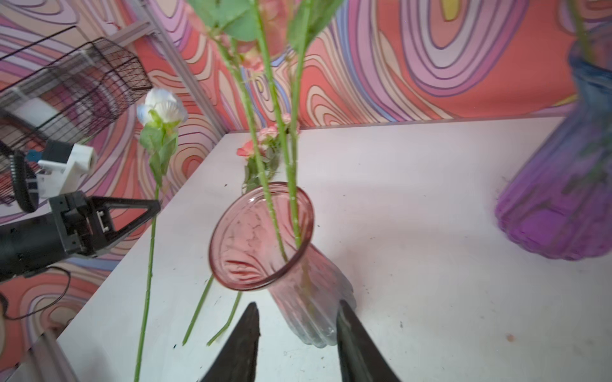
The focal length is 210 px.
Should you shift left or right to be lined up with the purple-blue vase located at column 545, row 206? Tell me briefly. Going by the photo, right.
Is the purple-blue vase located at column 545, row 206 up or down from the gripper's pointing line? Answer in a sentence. You'd move down.
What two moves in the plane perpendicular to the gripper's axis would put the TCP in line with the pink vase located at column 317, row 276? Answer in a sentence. The gripper should go 0.026 meters right and 0.082 meters down.
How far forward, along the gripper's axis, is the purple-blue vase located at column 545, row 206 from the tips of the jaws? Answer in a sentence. That'd be 0.145 meters.
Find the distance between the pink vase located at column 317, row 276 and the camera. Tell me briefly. 0.215 meters.
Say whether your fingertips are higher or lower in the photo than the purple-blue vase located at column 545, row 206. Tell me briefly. The fingertips are lower in the photo.
